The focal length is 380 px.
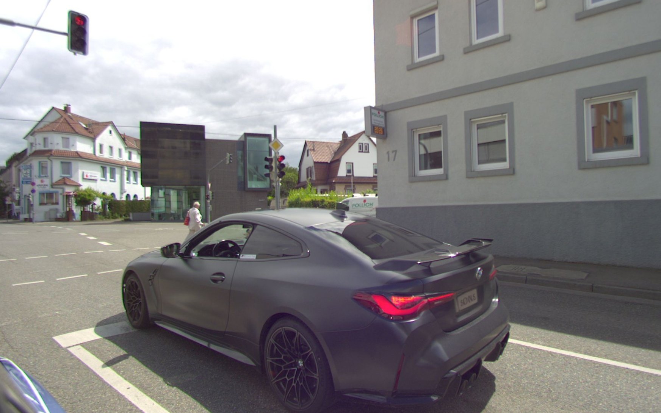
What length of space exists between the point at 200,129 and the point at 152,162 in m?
5.72

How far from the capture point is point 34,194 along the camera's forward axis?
39547 millimetres

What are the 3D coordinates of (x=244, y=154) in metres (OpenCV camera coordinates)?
(-9.43, -5.56, 41.51)

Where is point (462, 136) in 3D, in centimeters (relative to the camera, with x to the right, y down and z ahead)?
(338, -173, 960)

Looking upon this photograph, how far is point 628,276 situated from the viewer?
6995mm

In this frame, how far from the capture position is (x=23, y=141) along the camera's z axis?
4696 cm

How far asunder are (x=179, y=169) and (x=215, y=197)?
4.47 meters

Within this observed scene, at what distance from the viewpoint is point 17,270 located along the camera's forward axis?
8.82 m

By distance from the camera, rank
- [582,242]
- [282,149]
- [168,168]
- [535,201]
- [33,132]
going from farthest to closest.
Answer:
[33,132] > [168,168] > [282,149] > [535,201] > [582,242]

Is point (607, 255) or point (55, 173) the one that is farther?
point (55, 173)

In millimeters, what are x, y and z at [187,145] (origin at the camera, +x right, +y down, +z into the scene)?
(-14788, -6178, 39186)

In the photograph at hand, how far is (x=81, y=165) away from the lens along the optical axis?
150 feet

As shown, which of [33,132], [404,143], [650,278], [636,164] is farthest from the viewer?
[33,132]

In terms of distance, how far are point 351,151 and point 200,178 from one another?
18.0 meters

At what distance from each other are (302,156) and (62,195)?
28424 mm

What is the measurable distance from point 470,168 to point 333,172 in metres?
37.0

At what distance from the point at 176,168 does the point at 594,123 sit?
37.4 m

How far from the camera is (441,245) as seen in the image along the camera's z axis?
3343 millimetres

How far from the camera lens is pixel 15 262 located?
9.96 metres

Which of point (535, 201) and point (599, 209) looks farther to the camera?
point (535, 201)

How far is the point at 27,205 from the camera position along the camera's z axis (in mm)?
47292

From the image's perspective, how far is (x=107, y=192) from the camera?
5015cm
